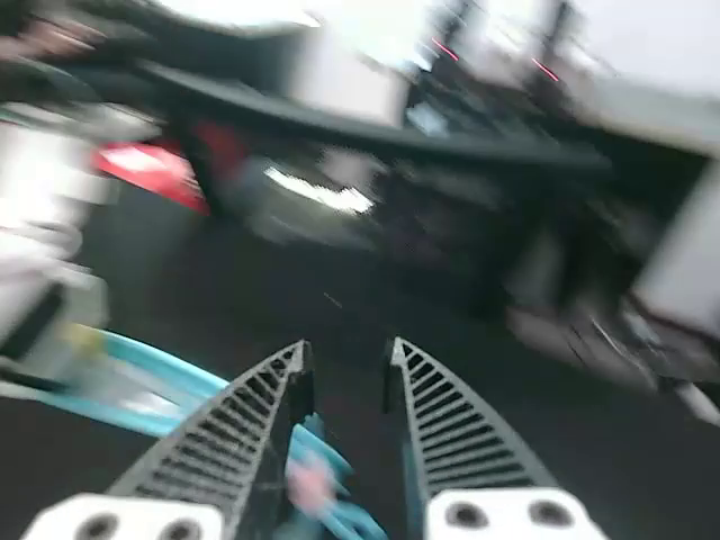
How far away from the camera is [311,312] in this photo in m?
0.495

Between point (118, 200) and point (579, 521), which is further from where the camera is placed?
point (118, 200)

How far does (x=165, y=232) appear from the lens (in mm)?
589

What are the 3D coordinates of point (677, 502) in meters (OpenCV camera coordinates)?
(0.231, 0.169, 0.362)

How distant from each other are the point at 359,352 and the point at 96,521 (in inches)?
15.41

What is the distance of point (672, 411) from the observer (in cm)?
42.4

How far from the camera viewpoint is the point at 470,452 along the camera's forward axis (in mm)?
88

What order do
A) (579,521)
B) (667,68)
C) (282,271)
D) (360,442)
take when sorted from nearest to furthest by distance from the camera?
(579,521) → (360,442) → (282,271) → (667,68)

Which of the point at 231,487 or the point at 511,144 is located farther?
the point at 511,144

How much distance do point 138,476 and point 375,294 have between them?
0.441 meters

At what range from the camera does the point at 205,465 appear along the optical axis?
8.6cm

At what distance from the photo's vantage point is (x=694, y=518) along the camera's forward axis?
0.353 meters

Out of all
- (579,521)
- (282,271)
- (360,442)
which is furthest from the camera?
(282,271)

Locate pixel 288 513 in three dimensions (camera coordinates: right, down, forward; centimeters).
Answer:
(-4.3, 16.6, 34.1)

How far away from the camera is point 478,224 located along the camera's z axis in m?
0.539

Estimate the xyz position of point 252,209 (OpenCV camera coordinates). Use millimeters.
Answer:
(-125, -69, 632)

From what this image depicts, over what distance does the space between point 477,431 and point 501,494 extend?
18 mm

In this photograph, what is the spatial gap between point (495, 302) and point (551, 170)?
0.462 feet

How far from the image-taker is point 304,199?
25.55 inches

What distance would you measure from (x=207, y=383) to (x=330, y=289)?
17.2 centimetres

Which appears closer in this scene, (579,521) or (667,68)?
(579,521)

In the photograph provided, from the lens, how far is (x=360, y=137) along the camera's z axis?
463 millimetres

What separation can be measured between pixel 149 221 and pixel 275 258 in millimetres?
167
